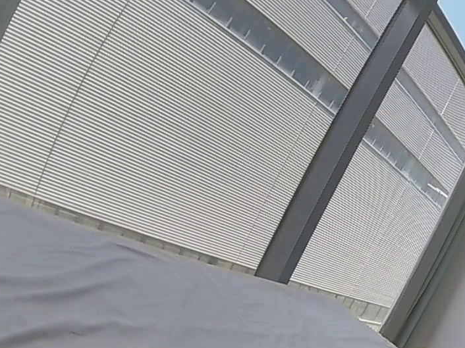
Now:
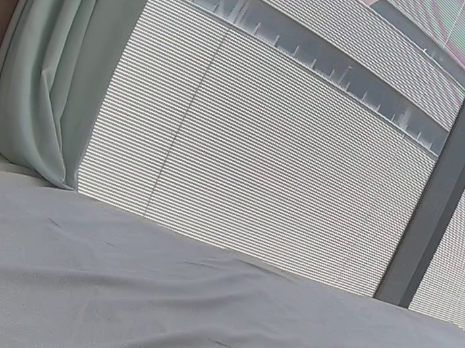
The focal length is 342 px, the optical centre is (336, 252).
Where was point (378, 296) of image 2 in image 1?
[263, 262]
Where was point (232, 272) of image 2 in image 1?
[103, 256]
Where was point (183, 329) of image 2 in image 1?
[43, 321]
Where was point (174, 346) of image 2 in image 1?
[33, 338]
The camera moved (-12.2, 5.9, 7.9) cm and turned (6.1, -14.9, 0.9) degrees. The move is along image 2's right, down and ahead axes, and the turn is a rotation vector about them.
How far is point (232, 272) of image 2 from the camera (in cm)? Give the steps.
In image 1: (103, 256)
Lens distortion: too large to triangulate
Depth ≈ 82.2 cm
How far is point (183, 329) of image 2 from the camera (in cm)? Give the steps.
In image 1: (43, 321)
Lens distortion: too large to triangulate
Depth ≈ 43.4 cm
